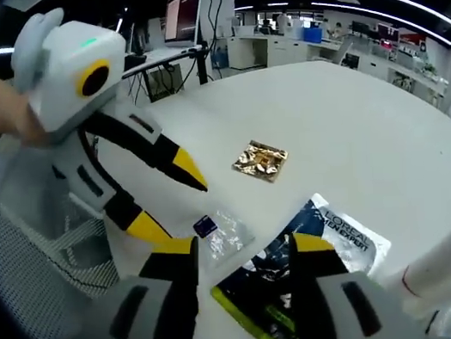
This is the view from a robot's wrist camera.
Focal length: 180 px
required jaw opening for the gold foil packet @ (260, 161) ... 6.4 cm
the gold foil packet @ (260, 161) distance from viewpoint ... 26.1 cm
